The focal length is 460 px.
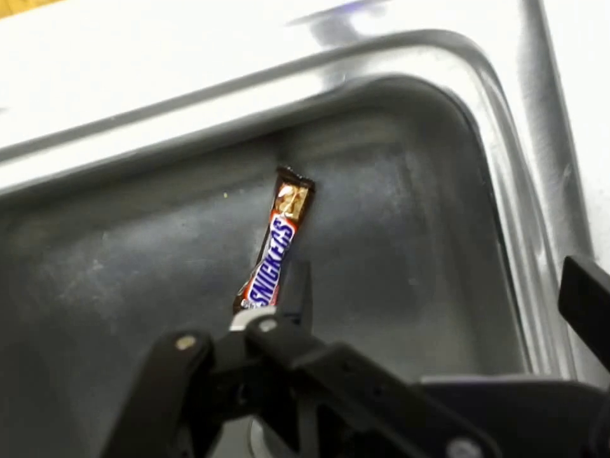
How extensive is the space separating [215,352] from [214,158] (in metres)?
0.293

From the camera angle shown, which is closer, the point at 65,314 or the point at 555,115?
the point at 555,115

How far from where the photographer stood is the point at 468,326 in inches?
15.76

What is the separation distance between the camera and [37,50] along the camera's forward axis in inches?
9.97

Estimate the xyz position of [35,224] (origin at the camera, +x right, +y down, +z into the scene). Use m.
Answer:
(-0.214, -0.003, 0.394)

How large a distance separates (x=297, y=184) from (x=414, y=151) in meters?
0.100

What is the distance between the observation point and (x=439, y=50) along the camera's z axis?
0.247 m

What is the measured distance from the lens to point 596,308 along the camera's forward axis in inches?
5.07

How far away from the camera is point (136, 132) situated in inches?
10.35

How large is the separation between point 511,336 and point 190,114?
24.5cm

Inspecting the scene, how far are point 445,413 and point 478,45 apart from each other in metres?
0.223

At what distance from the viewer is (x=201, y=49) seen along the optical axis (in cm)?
25.0

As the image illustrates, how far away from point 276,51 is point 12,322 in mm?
302

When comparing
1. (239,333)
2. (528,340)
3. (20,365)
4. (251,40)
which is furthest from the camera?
(20,365)

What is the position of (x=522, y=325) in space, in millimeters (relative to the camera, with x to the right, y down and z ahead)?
(137, 61, 282)

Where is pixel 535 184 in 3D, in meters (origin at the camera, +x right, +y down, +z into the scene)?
(0.134, -0.026, 0.257)

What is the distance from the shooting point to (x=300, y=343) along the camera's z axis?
0.105 meters

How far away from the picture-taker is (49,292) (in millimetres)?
406

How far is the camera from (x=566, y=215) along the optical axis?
10.31 inches

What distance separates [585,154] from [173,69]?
0.774ft

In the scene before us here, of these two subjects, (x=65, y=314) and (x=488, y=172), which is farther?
(x=65, y=314)

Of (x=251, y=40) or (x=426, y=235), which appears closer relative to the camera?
(x=251, y=40)

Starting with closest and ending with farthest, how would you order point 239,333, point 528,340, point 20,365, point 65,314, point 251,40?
point 239,333, point 251,40, point 528,340, point 20,365, point 65,314
